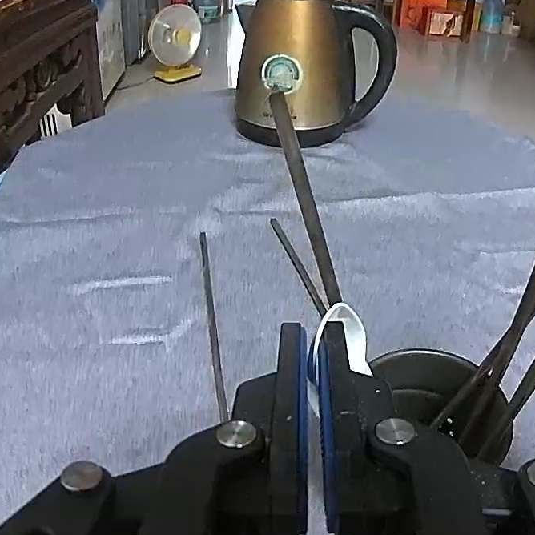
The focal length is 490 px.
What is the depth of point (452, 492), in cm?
6.5
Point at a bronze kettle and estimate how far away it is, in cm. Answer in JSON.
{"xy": [296, 52], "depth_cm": 58.9}
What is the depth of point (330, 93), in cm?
62.8
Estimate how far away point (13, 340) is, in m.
0.337
